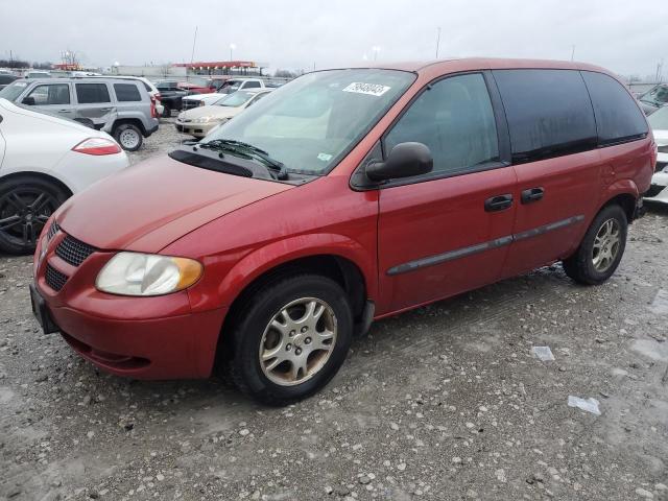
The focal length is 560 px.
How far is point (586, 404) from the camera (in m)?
3.06
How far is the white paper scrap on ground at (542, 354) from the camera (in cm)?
360.2
